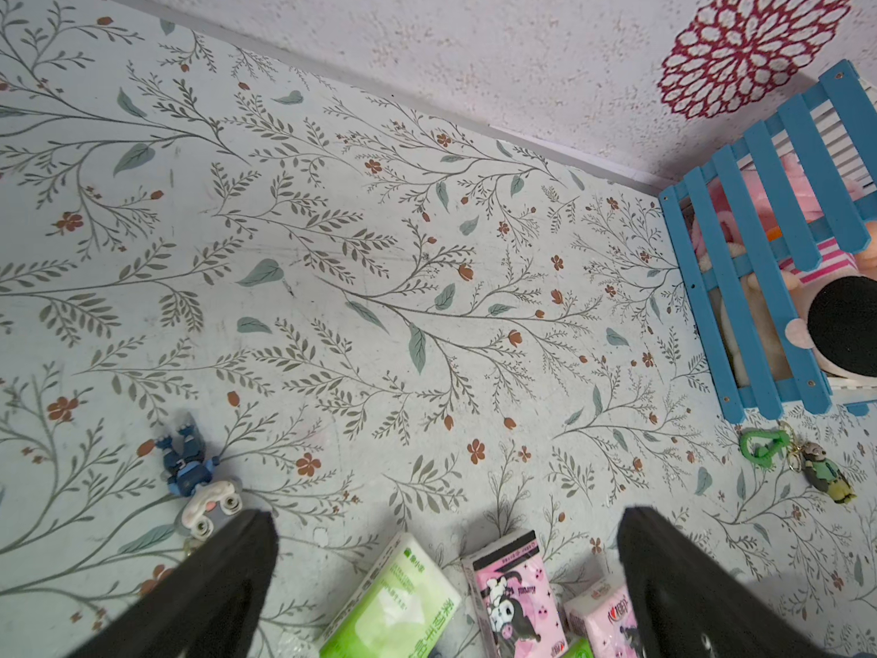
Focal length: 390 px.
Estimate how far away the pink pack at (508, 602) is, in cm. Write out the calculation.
Actual span ≈ 5.6 cm
Edges: (476, 612), (551, 590)
Apparent span = √((551 - 476)² + (612 - 590)²) = 78 px
Distance = focal length × actual span / apparent span = 390 × 5.6 / 78 = 28.0 cm
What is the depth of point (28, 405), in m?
0.218
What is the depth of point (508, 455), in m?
0.327
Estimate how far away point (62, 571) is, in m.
0.201
